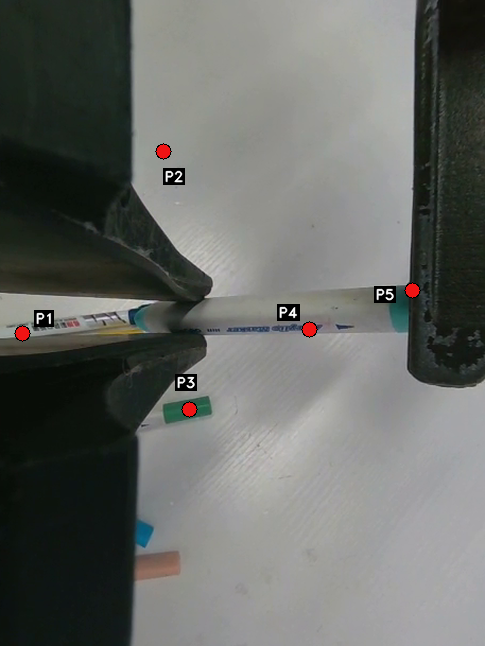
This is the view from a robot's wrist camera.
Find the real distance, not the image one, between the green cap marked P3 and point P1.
That's roughly 0.119 m.
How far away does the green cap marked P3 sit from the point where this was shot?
Close to 0.267 m.
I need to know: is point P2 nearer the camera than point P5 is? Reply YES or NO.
NO.
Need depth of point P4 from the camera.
About 0.125 m from the camera.
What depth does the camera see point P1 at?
I'd estimate 0.272 m.
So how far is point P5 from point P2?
Looks like 0.287 m.
